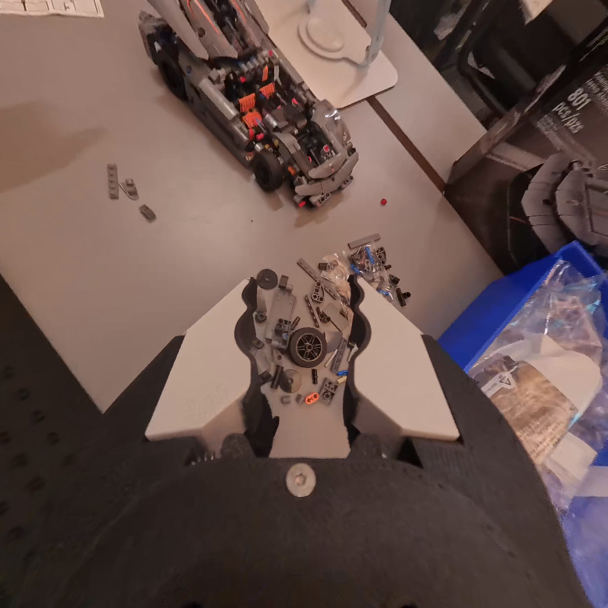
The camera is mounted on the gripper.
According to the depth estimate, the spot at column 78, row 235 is 10.1 inches from the camera.
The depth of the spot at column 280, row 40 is 14.7 inches.
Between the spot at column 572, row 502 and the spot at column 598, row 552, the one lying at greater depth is the spot at column 572, row 502.
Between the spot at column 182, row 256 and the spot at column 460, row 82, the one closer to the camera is the spot at column 182, row 256.
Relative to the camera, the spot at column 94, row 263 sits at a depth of 10.1 inches.
